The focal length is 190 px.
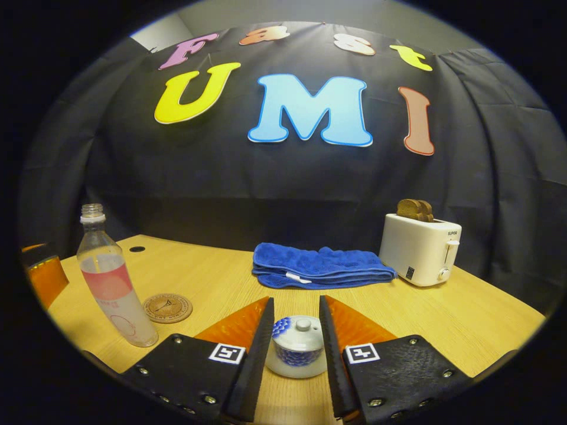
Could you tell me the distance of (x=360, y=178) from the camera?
50.9 centimetres

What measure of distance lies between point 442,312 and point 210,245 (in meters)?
0.648

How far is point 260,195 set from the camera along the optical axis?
0.545m

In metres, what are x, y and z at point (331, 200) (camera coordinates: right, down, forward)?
(0.136, -0.040, 0.531)

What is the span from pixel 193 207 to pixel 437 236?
0.675m

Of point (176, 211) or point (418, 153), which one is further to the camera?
point (176, 211)

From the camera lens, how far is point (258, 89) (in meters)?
0.473

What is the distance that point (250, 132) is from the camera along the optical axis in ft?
1.653

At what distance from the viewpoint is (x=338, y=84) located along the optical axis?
17.56 inches

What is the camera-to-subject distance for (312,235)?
56.0 centimetres

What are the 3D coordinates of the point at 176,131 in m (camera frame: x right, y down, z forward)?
(-0.368, -0.312, 0.514)

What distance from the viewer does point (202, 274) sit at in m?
0.356

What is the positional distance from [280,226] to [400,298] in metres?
0.395

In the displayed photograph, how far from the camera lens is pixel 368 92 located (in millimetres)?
443

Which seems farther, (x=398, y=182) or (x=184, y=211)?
(x=184, y=211)

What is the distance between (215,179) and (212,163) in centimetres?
5.7

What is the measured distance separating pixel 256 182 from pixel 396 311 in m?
0.490

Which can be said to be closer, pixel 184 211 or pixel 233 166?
pixel 233 166

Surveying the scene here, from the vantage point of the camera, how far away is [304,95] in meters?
0.465

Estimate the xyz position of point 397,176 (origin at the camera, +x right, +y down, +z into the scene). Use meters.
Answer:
(0.350, -0.131, 0.498)

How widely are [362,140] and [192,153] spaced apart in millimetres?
521
